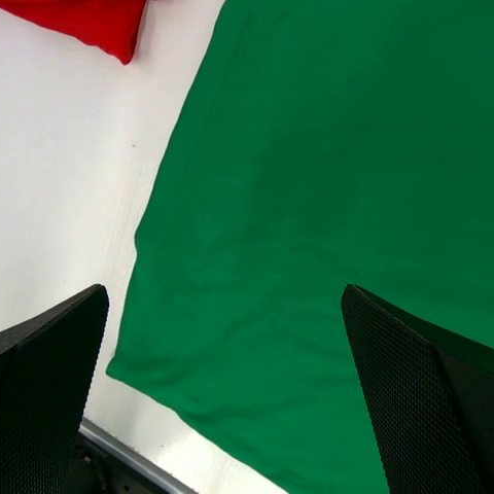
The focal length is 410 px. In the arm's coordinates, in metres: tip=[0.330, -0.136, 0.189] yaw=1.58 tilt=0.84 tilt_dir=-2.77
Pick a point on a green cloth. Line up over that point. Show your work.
Green cloth: at (367, 143)
Going straight down, the gripper lands at: (309, 249)
Error right in the image ≈ 0.041 m
Error up in the image ≈ 0.078 m
Image right, in the arm's axes = (cos(yaw), sin(yaw)) = (cos(1.58), sin(1.58)) = (-0.009, 1.000)
Image up, in the arm's axes = (-sin(yaw), cos(yaw)) = (-1.000, -0.009)
Move = error right × image right + error up × image up = 0.041 × (-0.009, 1.000) + 0.078 × (-1.000, -0.009) = (-0.078, 0.040) m
Target = tip + move = (0.330, -0.136) + (-0.078, 0.040) = (0.252, -0.096) m
Distance to move = √((-0.078)² + 0.040²) = 0.088 m
Lined up already (within 0.02 m)? 0.088 ≥ 0.02, so no
